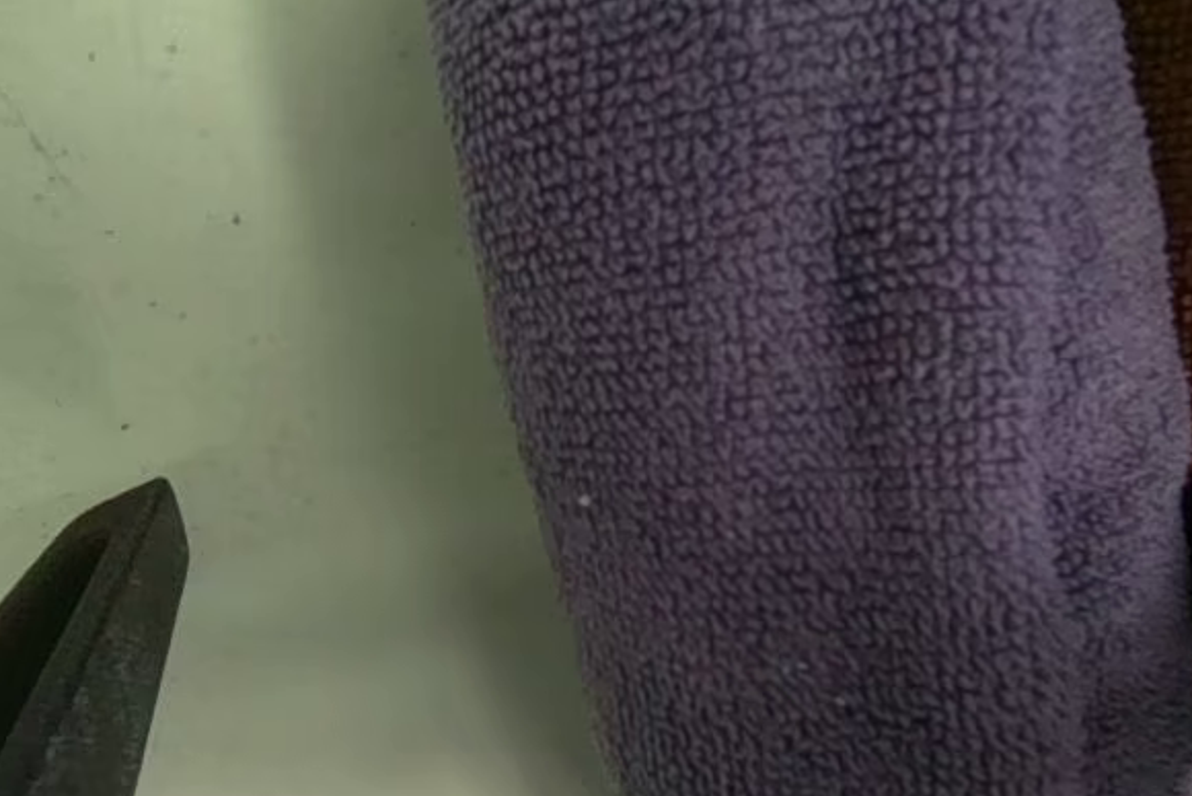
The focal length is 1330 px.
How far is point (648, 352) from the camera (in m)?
0.090
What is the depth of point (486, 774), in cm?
15.0
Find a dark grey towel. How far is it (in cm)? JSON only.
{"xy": [823, 235], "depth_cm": 8.6}
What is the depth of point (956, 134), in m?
0.082
